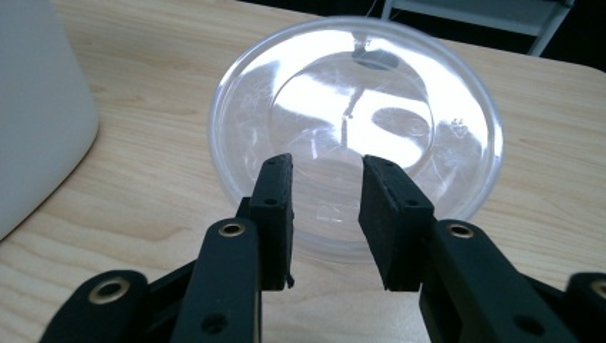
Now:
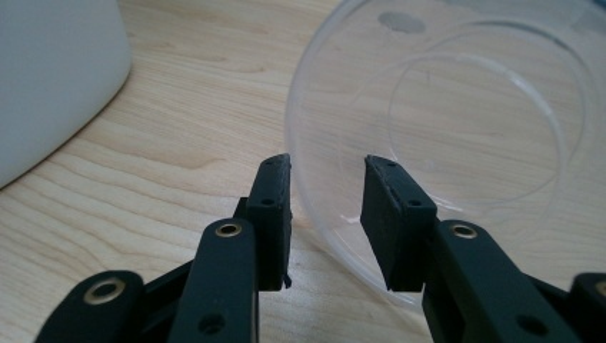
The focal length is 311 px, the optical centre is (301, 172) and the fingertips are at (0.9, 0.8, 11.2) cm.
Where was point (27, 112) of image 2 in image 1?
out of view
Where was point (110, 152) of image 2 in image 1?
[73, 226]
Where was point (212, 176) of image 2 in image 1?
[176, 248]
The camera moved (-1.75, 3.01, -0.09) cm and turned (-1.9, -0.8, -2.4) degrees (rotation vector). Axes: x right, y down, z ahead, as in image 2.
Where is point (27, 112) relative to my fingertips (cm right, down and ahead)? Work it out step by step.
In image 1: out of view, so can't triangulate
Depth ≈ 14.5 cm
Right of the camera = (x - centre x) × depth / focal length = (27 - 301) × 14.5 / 311 = -12.8 cm
Down from the camera = (y - centre y) × depth / focal length = (112 - 172) × 14.5 / 311 = -2.8 cm
Offset = (right, down, depth) - fingertips = (-12.8, -2.8, 14.5) - (0.9, 0.8, 11.2) = (-13.7, -3.6, 3.3) cm
Would the fingertips close on that exact spot? no
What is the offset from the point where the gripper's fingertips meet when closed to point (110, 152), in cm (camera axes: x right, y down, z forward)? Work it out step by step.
In image 1: (73, 226)
Lens distortion: small
With the camera's turn undone = (73, 226) rotated by (1.9, 0.8, 2.4) degrees = (79, 206)
Parallax in y = 206 - 152 = 54 px
Pixels from centre = 206 - 172 = 34 px
Depth = (focal length × move down - pixels from centre × move ahead) / parallax = (311 × 3.01 - 34 × (-0.09)) / 54 = (936.11 - (-3.06)) / 54 = 939.17 / 54 = 17.4 cm
Right of the camera = (x - centre x) × depth / focal length = (110 - 301) × 17.4 / 311 = -10.7 cm
Down from the camera = (y - centre y) × depth / focal length = (152 - 172) × 17.4 / 311 = -1.1 cm
Offset = (right, down, depth) - fingertips = (-10.7, -1.1, 17.4) - (0.9, 0.8, 11.2) = (-11.6, -1.9, 6.2) cm
Would the fingertips close on that exact spot? no
